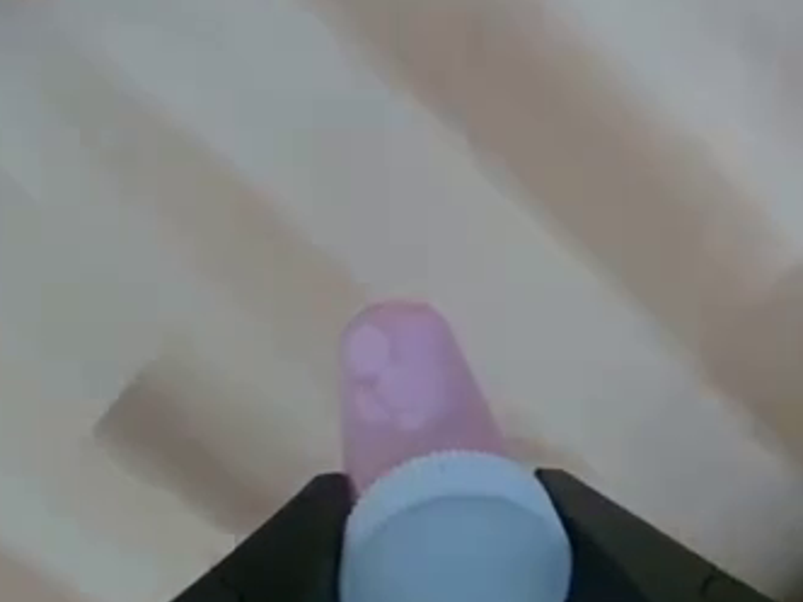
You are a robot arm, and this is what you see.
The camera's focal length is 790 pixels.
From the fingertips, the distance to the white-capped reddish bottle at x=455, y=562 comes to 25 mm.
